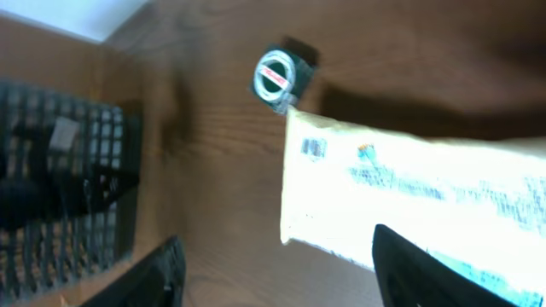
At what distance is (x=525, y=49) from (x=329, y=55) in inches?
6.10

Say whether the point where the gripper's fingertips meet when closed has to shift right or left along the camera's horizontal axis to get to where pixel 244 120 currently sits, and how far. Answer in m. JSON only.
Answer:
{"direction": "left", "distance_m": 0.035}

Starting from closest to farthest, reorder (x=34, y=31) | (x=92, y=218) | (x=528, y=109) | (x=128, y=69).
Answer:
(x=528, y=109) → (x=92, y=218) → (x=128, y=69) → (x=34, y=31)

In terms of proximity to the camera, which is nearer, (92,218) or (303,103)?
(303,103)

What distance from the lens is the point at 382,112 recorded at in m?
0.249

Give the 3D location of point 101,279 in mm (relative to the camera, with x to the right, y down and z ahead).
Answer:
(-443, 334, 720)

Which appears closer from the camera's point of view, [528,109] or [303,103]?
[528,109]

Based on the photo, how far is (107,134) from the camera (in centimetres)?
54.4

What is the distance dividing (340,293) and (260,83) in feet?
0.782

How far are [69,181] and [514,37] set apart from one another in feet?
1.504

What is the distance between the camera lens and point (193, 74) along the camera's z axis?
474mm

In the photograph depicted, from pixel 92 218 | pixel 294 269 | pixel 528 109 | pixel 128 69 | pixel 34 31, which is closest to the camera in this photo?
pixel 528 109

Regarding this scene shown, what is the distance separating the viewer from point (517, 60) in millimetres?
189

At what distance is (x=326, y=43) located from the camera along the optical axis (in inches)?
11.55

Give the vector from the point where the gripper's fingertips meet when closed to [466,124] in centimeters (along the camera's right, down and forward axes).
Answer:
(14.7, -5.5, 11.1)

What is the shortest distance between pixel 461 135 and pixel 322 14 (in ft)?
0.611

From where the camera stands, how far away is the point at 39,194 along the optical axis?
1.091ft

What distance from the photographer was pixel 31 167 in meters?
0.337

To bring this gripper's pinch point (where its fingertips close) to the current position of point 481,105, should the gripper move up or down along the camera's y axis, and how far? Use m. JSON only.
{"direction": "up", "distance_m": 0.069}

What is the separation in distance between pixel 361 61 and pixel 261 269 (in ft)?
0.860

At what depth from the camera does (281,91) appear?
30.1cm

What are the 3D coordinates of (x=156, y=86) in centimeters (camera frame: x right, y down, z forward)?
(-23.6, -13.6, 57.0)

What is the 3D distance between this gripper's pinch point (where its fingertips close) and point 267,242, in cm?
25.3

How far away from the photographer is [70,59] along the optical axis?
0.839 meters

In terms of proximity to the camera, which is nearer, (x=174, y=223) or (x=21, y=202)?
(x=21, y=202)

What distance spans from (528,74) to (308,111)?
7.02 inches

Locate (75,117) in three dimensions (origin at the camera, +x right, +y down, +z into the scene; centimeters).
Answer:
(-35.7, -6.4, 50.2)
